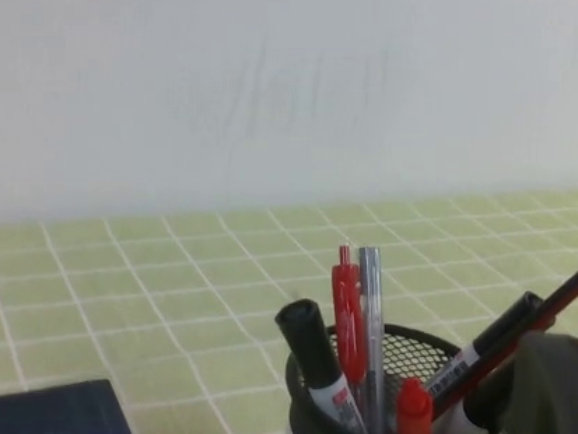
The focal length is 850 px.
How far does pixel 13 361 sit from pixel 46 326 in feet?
0.140

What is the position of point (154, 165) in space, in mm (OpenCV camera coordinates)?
(-110, -42, 692)

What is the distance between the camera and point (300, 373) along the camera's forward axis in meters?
0.325

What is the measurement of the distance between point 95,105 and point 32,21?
0.079 m

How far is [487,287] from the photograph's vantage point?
2.160 ft

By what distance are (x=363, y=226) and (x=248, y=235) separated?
10.8 cm

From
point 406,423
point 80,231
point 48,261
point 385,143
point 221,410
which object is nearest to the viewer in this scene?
point 406,423

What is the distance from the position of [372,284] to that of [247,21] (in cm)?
35.8

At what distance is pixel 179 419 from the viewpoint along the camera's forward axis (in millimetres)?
462

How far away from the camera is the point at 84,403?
35.5cm

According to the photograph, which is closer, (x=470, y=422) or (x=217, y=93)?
(x=470, y=422)

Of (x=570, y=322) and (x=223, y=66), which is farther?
(x=223, y=66)

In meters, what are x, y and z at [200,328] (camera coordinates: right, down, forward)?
(-0.057, 0.073, 0.550)

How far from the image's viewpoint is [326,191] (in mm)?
775

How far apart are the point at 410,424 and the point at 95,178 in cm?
43.9

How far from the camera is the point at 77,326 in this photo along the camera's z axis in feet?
1.745

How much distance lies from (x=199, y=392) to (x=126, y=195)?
0.254m

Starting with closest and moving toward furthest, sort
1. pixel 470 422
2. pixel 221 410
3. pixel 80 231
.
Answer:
pixel 470 422 < pixel 221 410 < pixel 80 231

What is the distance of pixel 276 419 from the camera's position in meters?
0.473

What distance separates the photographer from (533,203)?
0.837m

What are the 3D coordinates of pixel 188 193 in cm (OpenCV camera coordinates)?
(-8.6, -2.0, 71.7)

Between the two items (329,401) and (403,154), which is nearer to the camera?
(329,401)

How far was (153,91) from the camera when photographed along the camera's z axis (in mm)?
663
